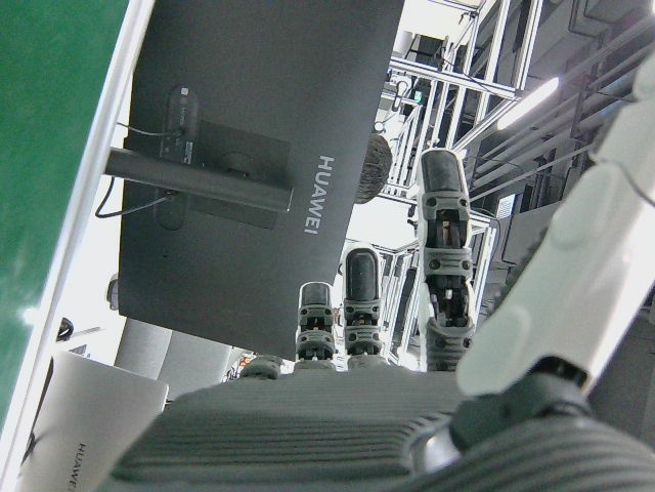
**Question:** how far is the spot at (312, 254) from the spot at (193, 123) in real life
(in centimeters) Roughly is fine. Answer in a sentence.
**Answer:** The distance is about 23 cm.

**Question:** The spot at (312, 254) is how far from the camera, in centimeters? Roughly is fine. Answer in a sentence.
**Answer:** The depth is 66 cm.

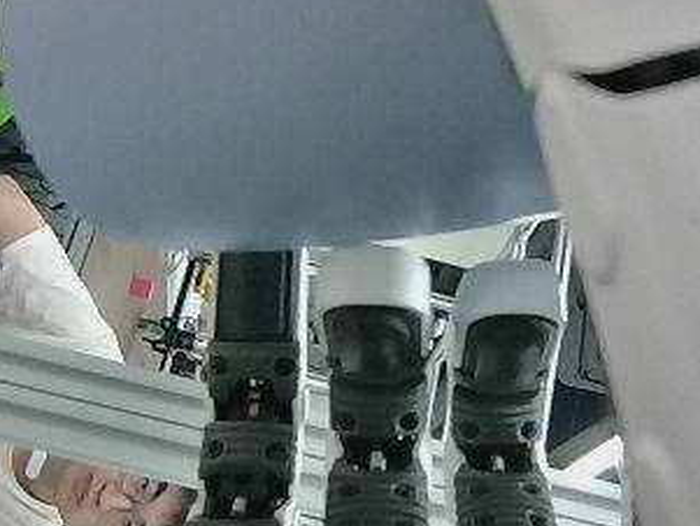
**Question:** how far is the spot at (650, 117) from the spot at (266, 50) in real life
(in centimeters) Roughly is fine. Answer in a sentence.
**Answer:** The distance is about 7 cm.

**Question:** The spot at (180, 222) is how far from the camera, in centimeters? Roughly is fine. Answer in a sentence.
**Answer:** The depth is 16 cm.

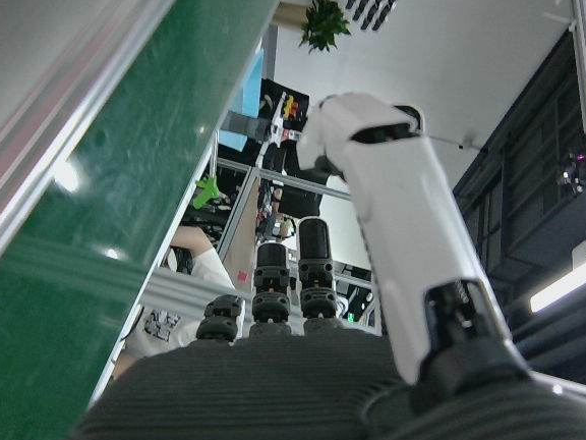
**Question:** how far is the spot at (523, 381) from the spot at (31, 117) in real life
(in centimeters) Roughly is fine. Answer in a sentence.
**Answer:** The distance is about 31 cm.

**Question:** The spot at (34, 159) is how far from the camera, in centimeters? Roughly is fine. Answer in a sentence.
**Answer:** The depth is 28 cm.

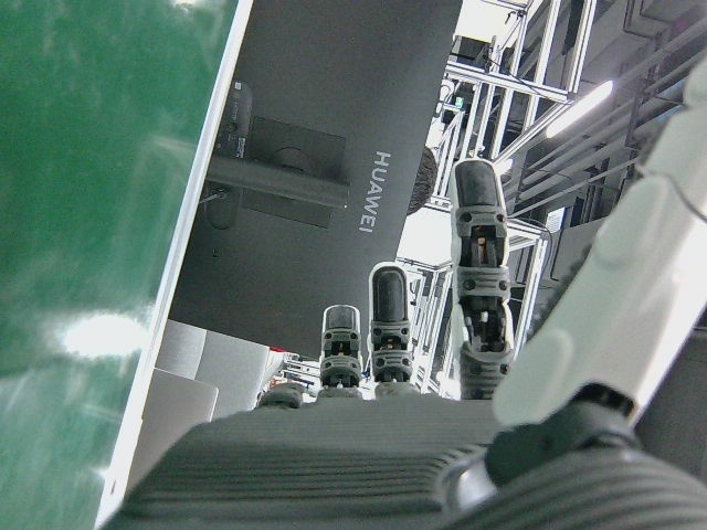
**Question:** how far is the spot at (483, 437) from the spot at (102, 441) in real life
(in centimeters) Roughly is fine. Answer in a sentence.
**Answer:** The distance is about 16 cm.

**Question:** The spot at (228, 45) is how far from the camera, in centimeters? Roughly is fine. Answer in a sentence.
**Answer:** The depth is 23 cm.

